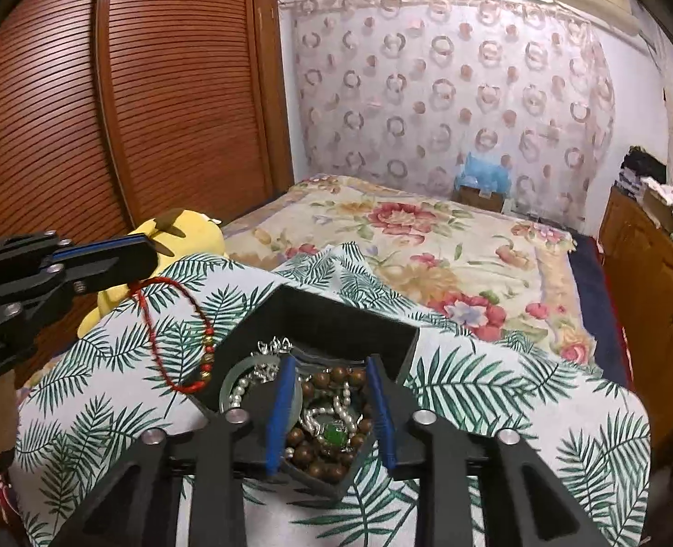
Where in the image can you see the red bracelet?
[175,331]

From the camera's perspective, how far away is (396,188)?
6.603ft

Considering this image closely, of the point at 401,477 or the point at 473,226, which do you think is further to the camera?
the point at 473,226

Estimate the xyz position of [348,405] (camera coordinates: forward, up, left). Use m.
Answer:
(0.192, -0.097, -0.009)

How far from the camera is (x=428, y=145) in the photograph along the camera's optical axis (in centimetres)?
174.2

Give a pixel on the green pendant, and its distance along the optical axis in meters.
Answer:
(334,435), 0.165 meters

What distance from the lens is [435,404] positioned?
0.649 feet

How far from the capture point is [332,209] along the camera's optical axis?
1155 mm

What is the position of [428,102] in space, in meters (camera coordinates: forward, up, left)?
(1.566, 1.146, -0.611)

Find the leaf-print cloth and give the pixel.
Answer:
(103,420)

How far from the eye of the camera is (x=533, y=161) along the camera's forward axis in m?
1.420

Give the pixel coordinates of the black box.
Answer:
(332, 319)

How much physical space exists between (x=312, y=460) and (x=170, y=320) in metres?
0.240

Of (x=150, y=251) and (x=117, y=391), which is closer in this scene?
(x=150, y=251)

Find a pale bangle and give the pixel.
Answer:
[228, 383]

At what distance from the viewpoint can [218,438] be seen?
0.062m

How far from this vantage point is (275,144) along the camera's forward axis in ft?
4.296

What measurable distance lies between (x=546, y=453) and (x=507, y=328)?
50.8 centimetres

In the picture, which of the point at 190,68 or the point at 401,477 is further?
the point at 190,68

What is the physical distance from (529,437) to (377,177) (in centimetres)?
206.9

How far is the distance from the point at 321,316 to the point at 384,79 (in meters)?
1.960

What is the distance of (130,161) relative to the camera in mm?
657
